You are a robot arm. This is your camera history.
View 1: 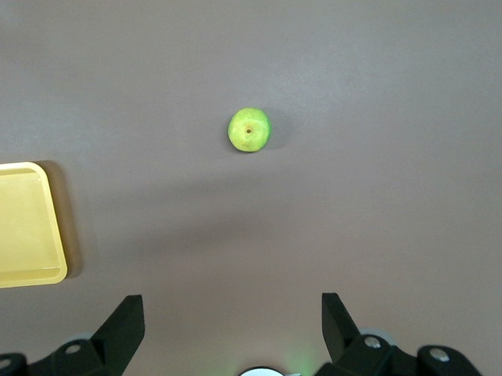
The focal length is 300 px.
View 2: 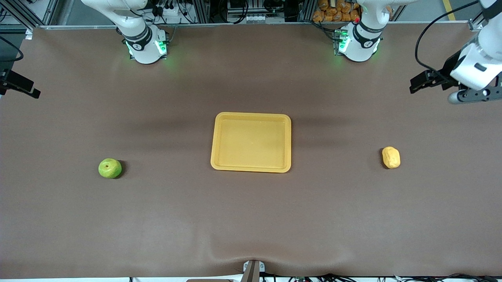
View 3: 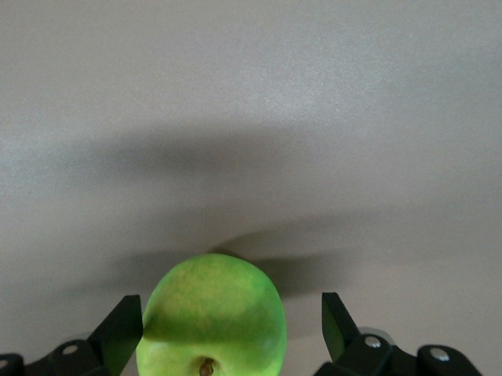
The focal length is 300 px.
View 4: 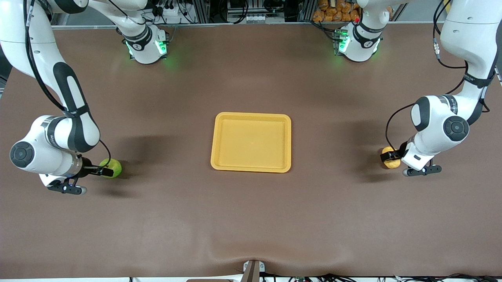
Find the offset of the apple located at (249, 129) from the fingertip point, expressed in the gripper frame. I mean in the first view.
Roughly 1 cm right, 12 cm up and 40 cm forward.
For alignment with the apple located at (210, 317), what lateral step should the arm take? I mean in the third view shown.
1 cm left, more or less.
